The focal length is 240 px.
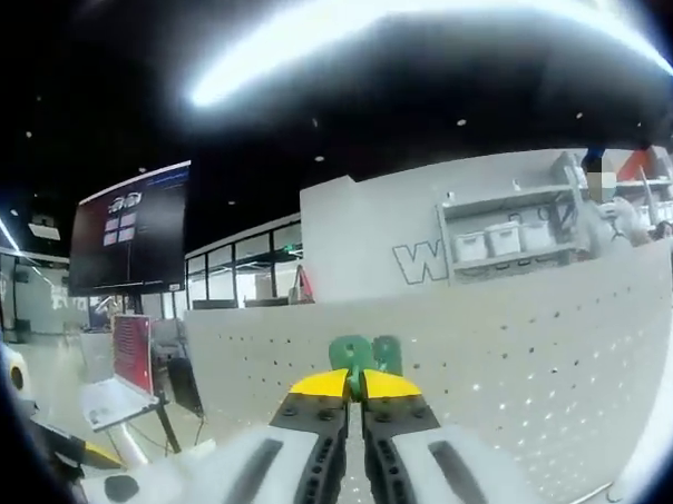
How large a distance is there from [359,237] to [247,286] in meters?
2.696

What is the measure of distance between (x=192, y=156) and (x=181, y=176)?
7.782 feet

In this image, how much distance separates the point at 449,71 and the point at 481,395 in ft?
7.361

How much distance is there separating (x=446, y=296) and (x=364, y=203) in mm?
2852

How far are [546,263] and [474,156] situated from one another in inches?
62.00

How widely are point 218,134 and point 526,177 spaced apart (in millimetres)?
3554

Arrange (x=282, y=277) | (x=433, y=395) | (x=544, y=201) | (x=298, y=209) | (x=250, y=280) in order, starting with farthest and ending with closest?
(x=250, y=280)
(x=282, y=277)
(x=298, y=209)
(x=544, y=201)
(x=433, y=395)

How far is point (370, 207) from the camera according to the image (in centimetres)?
289.3

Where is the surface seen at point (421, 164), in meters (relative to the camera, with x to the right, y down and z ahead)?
(1.061, -1.125, 2.703)

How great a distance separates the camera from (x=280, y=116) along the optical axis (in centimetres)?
196.4

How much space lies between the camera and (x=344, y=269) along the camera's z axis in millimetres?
2804

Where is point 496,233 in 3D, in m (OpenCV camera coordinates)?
(1.370, -0.176, 1.694)

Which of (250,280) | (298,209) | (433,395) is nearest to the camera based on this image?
(433,395)

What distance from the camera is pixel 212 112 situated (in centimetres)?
175.8

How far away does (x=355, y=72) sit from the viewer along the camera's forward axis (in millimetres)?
1528

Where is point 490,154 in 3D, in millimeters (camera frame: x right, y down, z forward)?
(1946, -1289, 2361)

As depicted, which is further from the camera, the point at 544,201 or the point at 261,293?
the point at 261,293

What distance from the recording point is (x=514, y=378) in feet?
0.441

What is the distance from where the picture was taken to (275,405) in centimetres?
23.4

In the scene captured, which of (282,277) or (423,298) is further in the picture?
(282,277)

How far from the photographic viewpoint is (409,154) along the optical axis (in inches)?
100.10

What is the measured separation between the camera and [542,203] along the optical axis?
1812 millimetres
